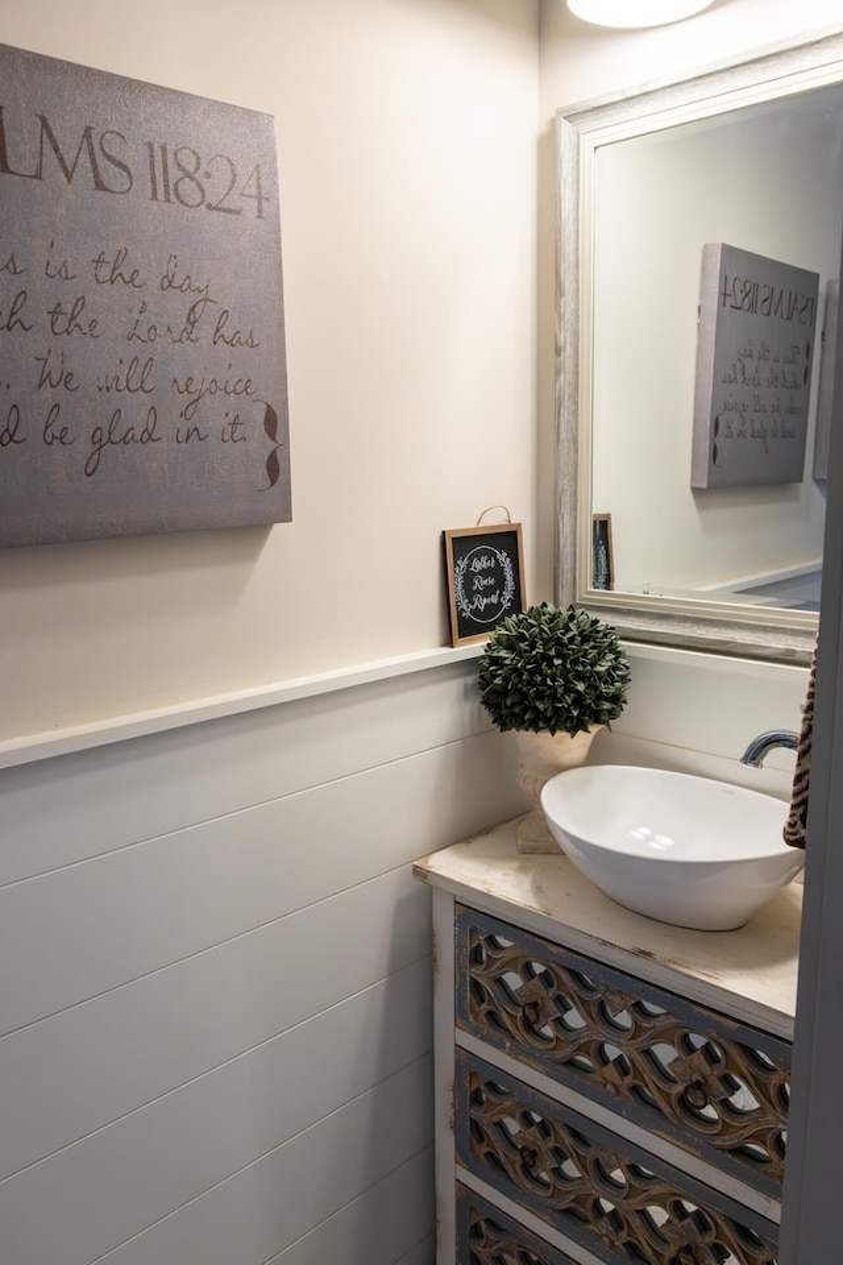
Tell me the distance from the viewpoint to the carved lattice drawer front @ 630,1046. Reply in plain English. The carved lattice drawer front @ 630,1046 sits about 1.71 m away.
how long the white ceramic urn planter in real life
Reply in plain English. Somewhere around 0.18 m.
How far into the scene is the white oval sink bowl, counting from the camera? Reply in plain English. The white oval sink bowl sits about 1.91 m away.
Longest side of the white oval sink bowl — how long? Reply in plain English. 0.37 m or so.
